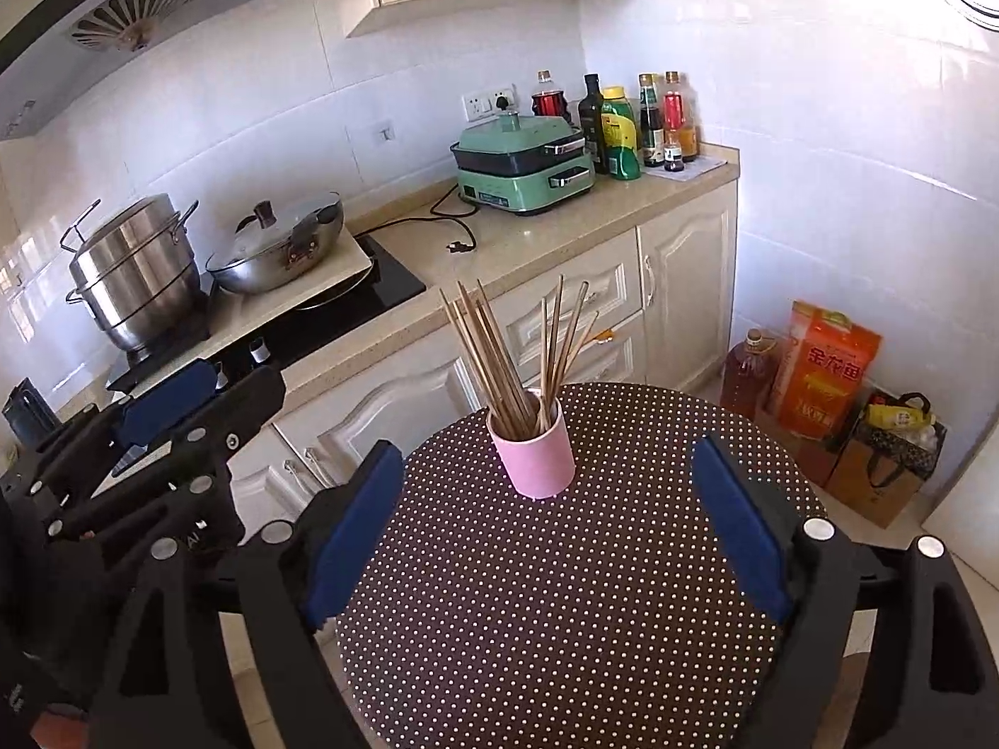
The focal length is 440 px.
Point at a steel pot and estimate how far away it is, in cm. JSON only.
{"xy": [271, 249], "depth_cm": 64.3}
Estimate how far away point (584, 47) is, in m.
1.277
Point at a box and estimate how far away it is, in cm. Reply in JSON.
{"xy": [881, 469], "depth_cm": 80.5}
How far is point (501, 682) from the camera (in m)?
0.318
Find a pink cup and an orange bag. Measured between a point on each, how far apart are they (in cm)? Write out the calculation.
Pink cup: at (538, 466), depth ≈ 46.2 cm
Orange bag: at (829, 354), depth ≈ 102.8 cm
Difference in the image plane ≈ 79.3 cm
Depth difference = 102.8 - 46.2 = 56.6 cm
Straight-line distance = sqrt(difference in the image plane^2 + depth difference^2) = sqrt(79.3^2 + 56.6^2) = 97.4 cm
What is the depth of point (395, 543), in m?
0.468
